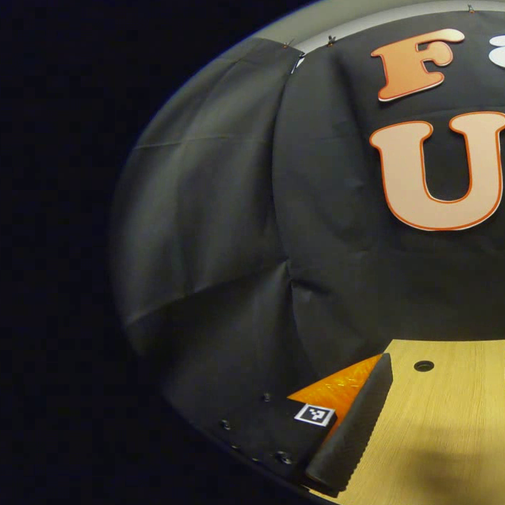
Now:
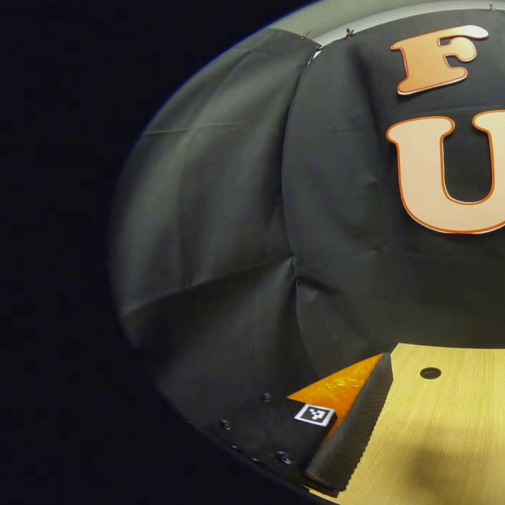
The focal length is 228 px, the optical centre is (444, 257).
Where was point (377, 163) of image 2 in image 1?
[362, 168]
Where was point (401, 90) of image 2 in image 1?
[381, 97]
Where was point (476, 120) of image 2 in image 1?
[453, 123]
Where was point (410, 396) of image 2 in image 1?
[405, 390]
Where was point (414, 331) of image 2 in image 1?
[406, 327]
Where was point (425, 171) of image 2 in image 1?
[407, 173]
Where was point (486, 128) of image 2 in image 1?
[462, 130]
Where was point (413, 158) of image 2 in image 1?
[395, 161]
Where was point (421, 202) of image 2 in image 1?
[404, 203]
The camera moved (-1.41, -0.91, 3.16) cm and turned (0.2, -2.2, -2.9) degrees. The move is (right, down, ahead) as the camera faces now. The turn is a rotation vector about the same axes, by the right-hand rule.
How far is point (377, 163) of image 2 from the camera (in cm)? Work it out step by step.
In image 1: (362, 168)
Lens distortion: too large to triangulate
Depth ≈ 50.5 cm
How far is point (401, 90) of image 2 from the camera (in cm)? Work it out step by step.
In image 1: (381, 97)
Lens distortion: too large to triangulate
Depth ≈ 40.2 cm
